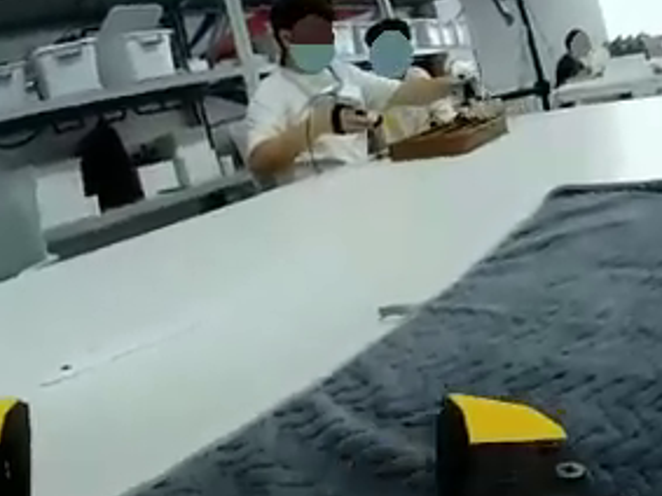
How far off is the surface at (548, 139) from whoever took this picture?
approximately 1.20 m
The surface at (80, 312) from the surface at (47, 167), distance?
approximately 1.97 m
distance from camera to the surface at (207, 47)?
approximately 2.88 m
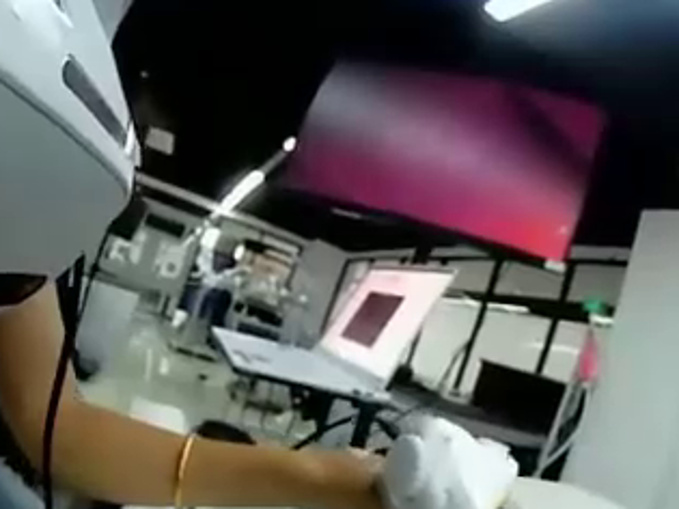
How far off is the surface at (184, 423) from whoever took this picture?
approximately 0.61 m
The surface at (596, 456) from the surface at (647, 326), distance?
approximately 0.92 m
distance from camera to the surface at (645, 268)?
approximately 2.59 m
